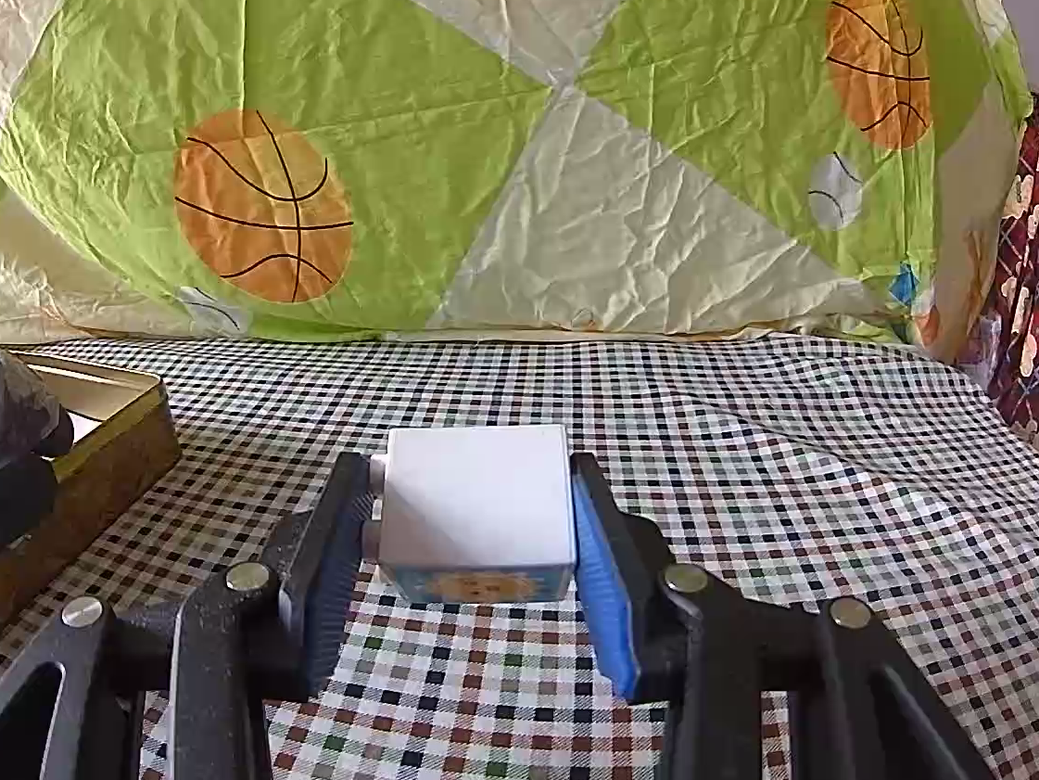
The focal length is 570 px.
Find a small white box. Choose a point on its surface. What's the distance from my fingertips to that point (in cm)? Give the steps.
Where the fingertips would meet: pixel (466, 477), depth ≈ 12.9 cm
Small white box: pixel (478, 504), depth ≈ 10.6 cm
Ahead = object depth − fingertip depth = 10.6 − 12.9 = -2.3 cm
Right of the fingertips ≈ 0.2 cm
Down from the fingertips ≈ -0.1 cm
Straight-line distance = √(ahead² + right² + down²) = √((-2.3)² + 0.2² + (-0.1)²) = 2.3 cm
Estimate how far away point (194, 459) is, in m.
0.319
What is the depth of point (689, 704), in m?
0.052
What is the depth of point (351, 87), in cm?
39.7
